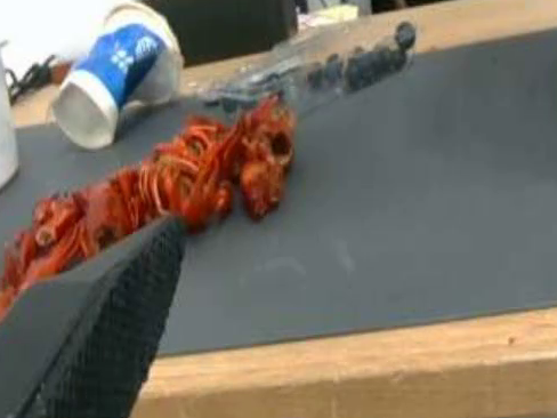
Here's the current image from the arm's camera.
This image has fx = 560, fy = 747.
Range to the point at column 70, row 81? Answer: around 53.2 cm
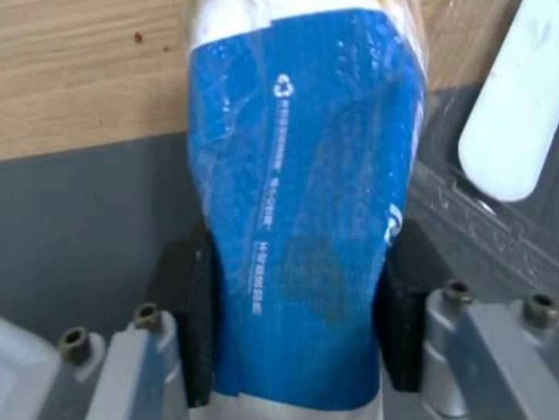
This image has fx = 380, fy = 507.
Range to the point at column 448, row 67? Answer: around 20.8 cm
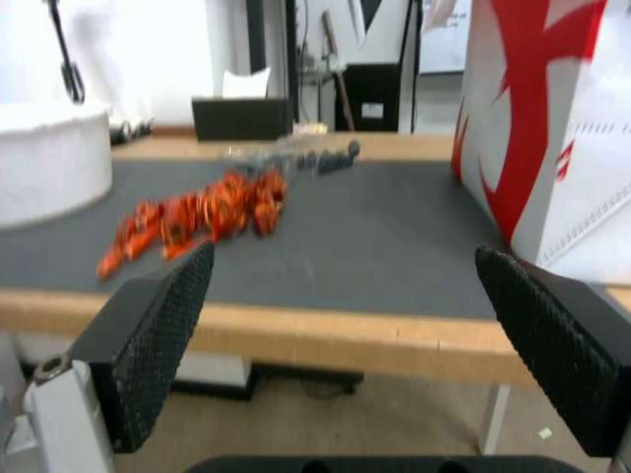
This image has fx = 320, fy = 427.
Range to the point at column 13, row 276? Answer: around 29.7 cm
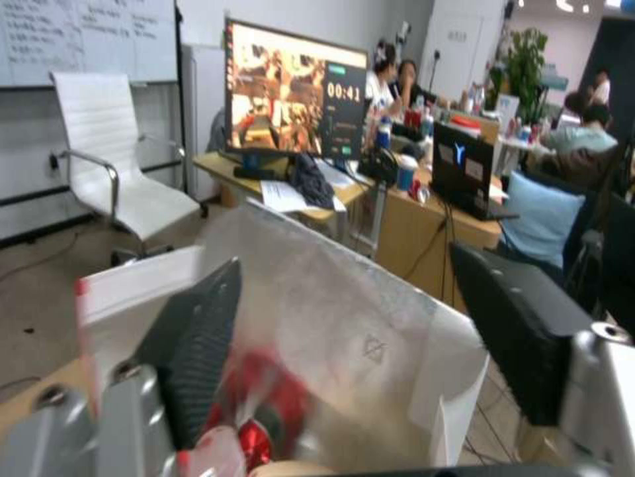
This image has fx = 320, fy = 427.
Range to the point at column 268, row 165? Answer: around 146.4 cm
